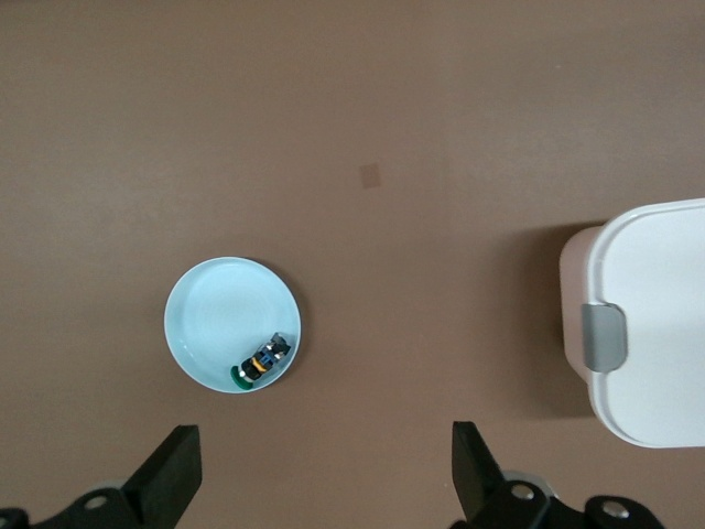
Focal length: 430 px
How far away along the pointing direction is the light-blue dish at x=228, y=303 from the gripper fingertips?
16.2 inches in the pointing direction.
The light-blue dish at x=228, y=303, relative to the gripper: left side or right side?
Going by the photo, left.
